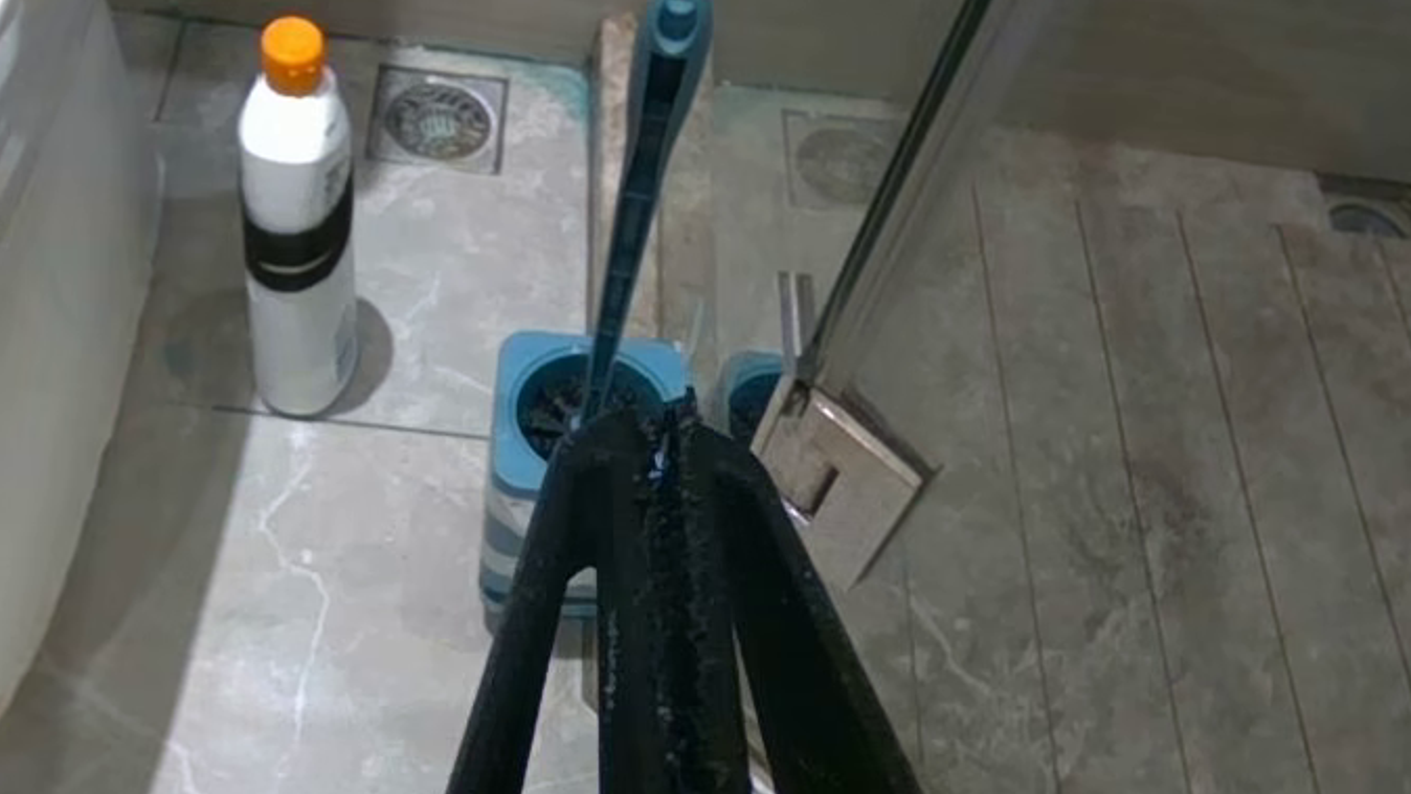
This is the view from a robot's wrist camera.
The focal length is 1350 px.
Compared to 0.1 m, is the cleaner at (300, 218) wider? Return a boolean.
False

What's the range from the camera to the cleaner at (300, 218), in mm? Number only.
726

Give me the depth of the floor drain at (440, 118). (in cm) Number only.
100.9

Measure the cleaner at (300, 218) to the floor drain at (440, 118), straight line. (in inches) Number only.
12.6

